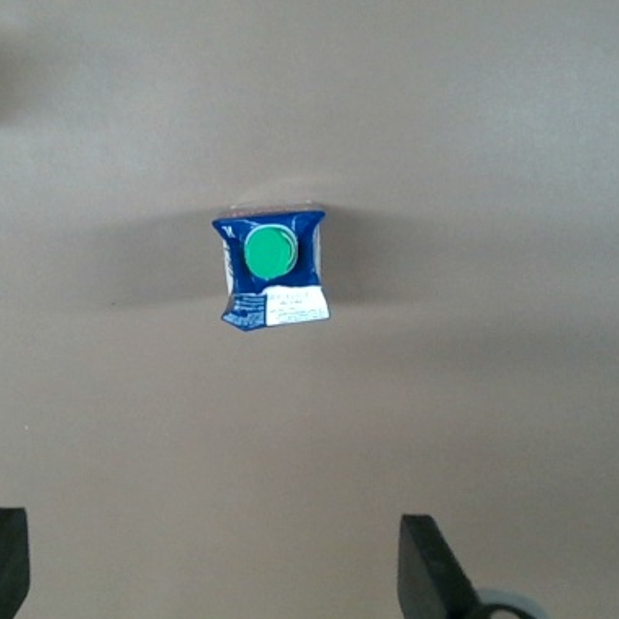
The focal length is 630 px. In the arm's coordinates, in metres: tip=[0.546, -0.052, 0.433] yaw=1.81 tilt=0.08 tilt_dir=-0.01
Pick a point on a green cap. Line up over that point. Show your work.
Green cap: at (269, 241)
Where the gripper would land: (252, 301)
Offset right in the picture ≈ 0.016 m
Offset up in the picture ≈ 0.067 m
Picture right, in the arm's axes = (cos(yaw), sin(yaw)) = (cos(1.81), sin(1.81)) = (-0.237, 0.972)
Picture up, in the arm's axes = (-sin(yaw), cos(yaw)) = (-0.972, -0.237)
Move = offset right * picture right + offset up * picture up = 0.016 * (-0.237, 0.972) + 0.067 * (-0.972, -0.237) = (-0.069, 0.000) m
Goal = tip + move = (0.546, -0.052) + (-0.069, 0.000) = (0.477, -0.052) m
Length of the move = sqrt((-0.069)^2 + 0.000^2) = 0.069 m
Lined up before moving (within 0.02 m)? 0.069 >= 0.02, so no
